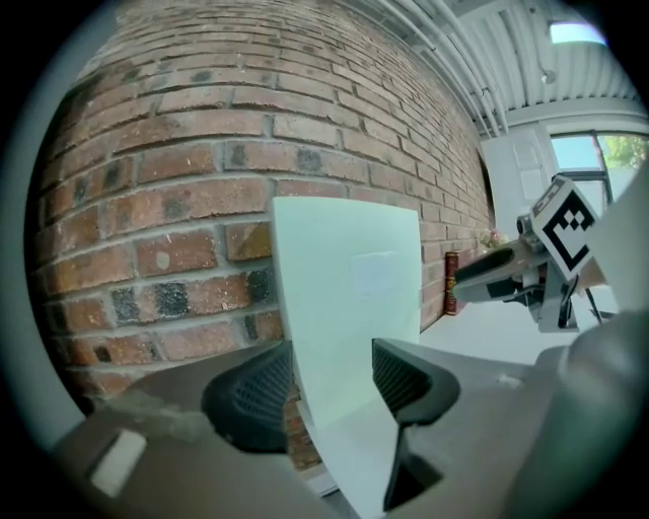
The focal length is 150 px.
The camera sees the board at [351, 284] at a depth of 0.18 m.
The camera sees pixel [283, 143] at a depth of 0.18 m.
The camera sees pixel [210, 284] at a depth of 0.16 m.
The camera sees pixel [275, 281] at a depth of 0.20 m.
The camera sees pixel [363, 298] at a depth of 0.19 m.
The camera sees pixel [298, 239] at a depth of 0.14 m.
